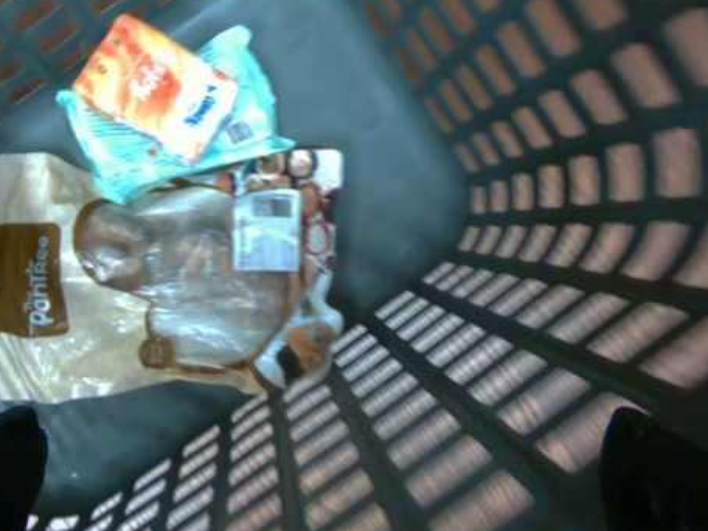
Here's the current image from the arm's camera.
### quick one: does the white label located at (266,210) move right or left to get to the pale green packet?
left

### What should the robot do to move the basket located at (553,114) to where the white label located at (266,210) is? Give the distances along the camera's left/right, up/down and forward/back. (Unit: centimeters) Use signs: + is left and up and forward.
13.1, -3.3, 9.2

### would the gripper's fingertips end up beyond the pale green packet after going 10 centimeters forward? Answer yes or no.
no

